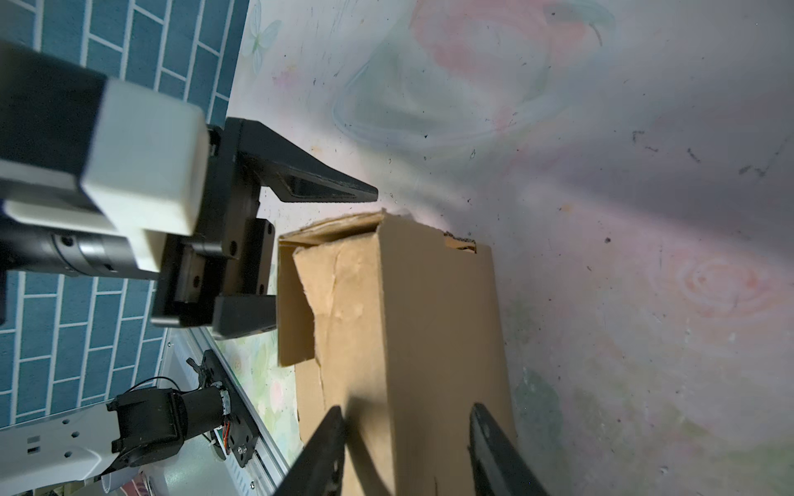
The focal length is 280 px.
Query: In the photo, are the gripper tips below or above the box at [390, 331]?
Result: below
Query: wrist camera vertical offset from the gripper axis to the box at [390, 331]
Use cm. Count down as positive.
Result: -3.1
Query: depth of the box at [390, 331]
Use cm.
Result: 8.5
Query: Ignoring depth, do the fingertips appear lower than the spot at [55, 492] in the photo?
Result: no
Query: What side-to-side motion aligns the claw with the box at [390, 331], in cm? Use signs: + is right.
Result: -0.3
